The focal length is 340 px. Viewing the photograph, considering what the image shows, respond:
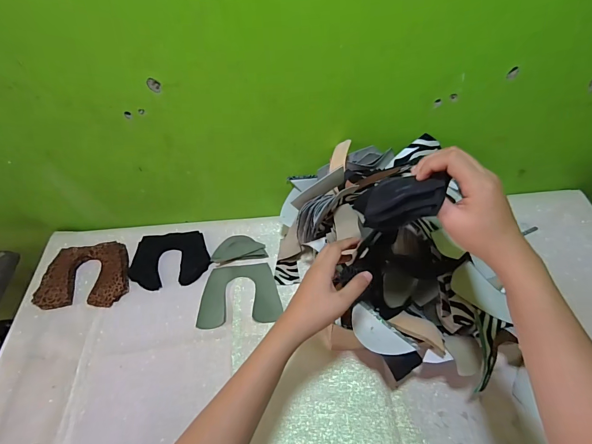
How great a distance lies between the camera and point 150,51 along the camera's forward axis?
486 millimetres

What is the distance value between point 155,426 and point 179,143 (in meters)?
0.478

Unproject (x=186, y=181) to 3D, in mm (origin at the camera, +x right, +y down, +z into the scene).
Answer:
(-223, -81, 692)

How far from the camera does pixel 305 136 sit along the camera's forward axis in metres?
0.622

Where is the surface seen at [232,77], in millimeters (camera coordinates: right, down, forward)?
(-100, -225, 533)

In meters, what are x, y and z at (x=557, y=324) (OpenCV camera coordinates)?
(0.220, 0.086, 0.287)

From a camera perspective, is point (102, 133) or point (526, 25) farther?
point (102, 133)

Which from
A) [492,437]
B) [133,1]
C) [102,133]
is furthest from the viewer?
[102,133]

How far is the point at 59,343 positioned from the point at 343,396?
0.521 m

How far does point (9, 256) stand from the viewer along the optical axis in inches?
30.23

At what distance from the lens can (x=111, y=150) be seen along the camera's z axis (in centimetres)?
60.2

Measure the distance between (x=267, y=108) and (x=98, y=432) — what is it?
0.595 m

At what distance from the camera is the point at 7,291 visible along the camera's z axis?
730 mm

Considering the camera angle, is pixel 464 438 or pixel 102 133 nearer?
pixel 464 438

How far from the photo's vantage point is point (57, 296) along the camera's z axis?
0.664m

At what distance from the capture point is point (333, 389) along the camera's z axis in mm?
562

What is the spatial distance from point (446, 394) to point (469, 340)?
12.5 centimetres

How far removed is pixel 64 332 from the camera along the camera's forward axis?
2.100 ft

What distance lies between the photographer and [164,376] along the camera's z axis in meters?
0.595

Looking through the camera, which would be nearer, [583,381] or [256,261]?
[583,381]

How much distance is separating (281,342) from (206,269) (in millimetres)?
379

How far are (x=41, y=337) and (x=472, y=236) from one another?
0.734 m

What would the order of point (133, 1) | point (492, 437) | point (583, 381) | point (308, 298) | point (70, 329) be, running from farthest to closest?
point (70, 329) → point (492, 437) → point (133, 1) → point (308, 298) → point (583, 381)
